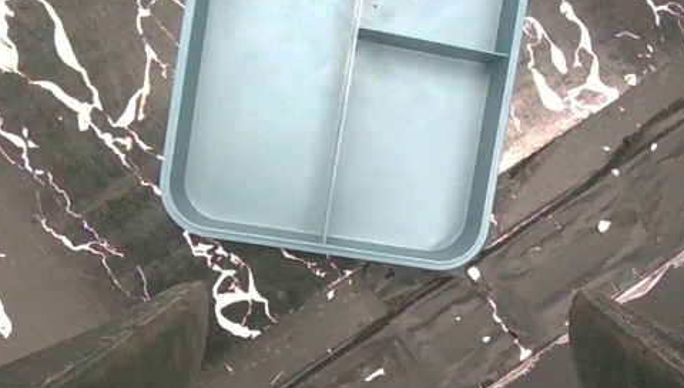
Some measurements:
Estimate the distance between the camera and the tray at (409, 151).
A: 108 mm
B: 186 mm
C: 554 mm
D: 321 mm
D
depth of the spot at pixel (418, 189)
A: 508 mm
B: 204 mm
C: 322 mm
D: 802 mm
C
The spot at pixel (389, 340) — depth?
A: 71 mm
B: 33 mm
C: 331 mm
D: 153 mm
C
So how far away from us is the spot at pixel (319, 63) in this picture?
A: 316 mm
B: 645 mm
A
Work out how far the spot at pixel (19, 333) is from the camera's viewpoint.
A: 123 mm
B: 318 mm
C: 76 mm
D: 198 mm
B
